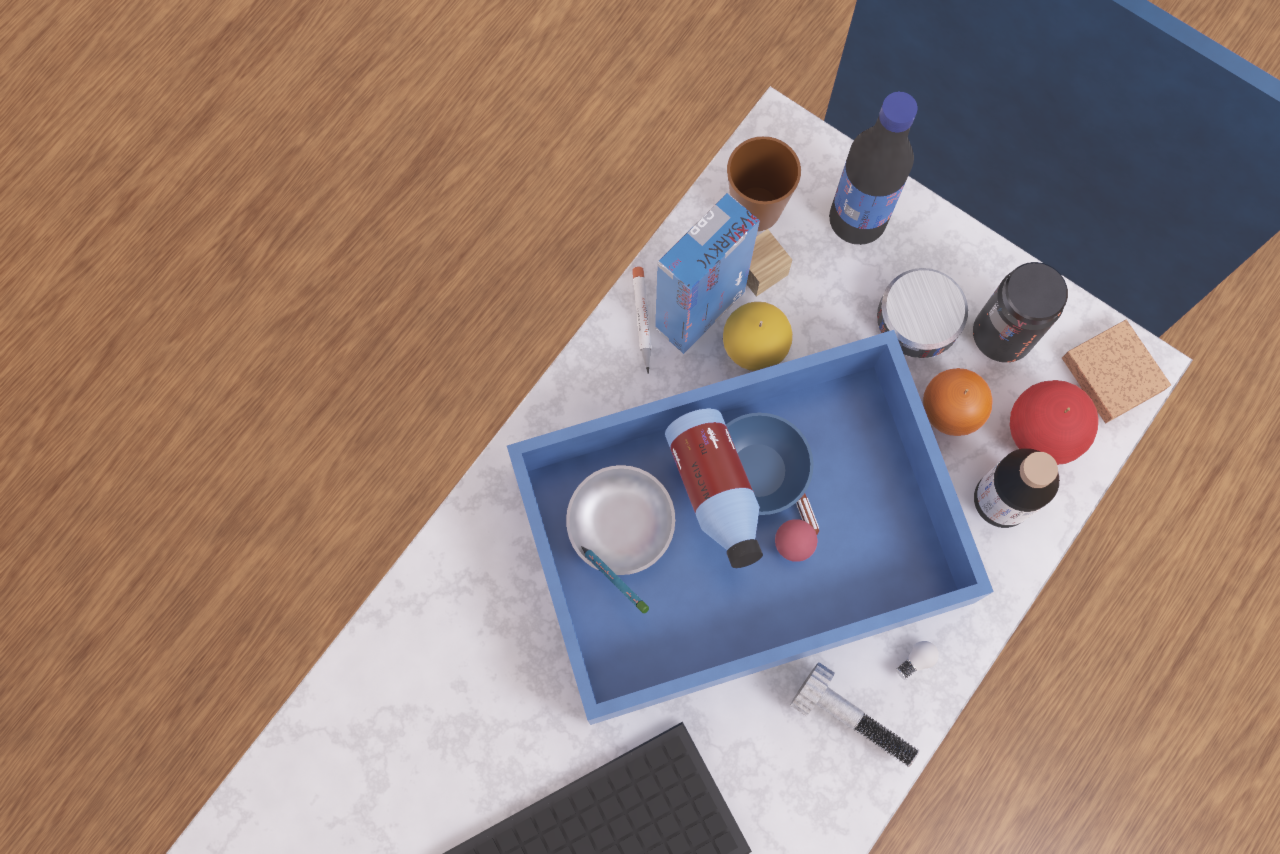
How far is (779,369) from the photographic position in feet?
4.185

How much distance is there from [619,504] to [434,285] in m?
1.156

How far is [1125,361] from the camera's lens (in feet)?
4.376

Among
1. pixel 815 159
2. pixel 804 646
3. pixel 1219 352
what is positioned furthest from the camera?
pixel 1219 352

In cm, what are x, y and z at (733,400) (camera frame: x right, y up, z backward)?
(9.0, 2.5, -130.7)

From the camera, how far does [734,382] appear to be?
127.2cm

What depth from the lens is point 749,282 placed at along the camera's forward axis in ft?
4.479

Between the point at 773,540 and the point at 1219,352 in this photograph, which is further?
the point at 1219,352

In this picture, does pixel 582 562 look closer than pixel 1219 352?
Yes

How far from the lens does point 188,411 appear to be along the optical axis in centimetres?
228.8

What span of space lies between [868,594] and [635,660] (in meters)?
0.229

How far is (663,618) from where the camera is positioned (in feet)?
4.220

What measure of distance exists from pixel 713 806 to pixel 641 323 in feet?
1.532

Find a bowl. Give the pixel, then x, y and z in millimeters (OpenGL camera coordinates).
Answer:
(621,518), at (-17, -86, -1286)

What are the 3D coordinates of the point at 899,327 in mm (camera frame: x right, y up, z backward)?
(253, 97, -1329)

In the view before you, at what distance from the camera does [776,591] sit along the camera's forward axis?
129.3 centimetres

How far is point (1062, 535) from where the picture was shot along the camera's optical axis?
1311 mm

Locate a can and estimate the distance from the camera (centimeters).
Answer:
(923, 312), 133.3 centimeters

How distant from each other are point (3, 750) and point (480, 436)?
894 millimetres
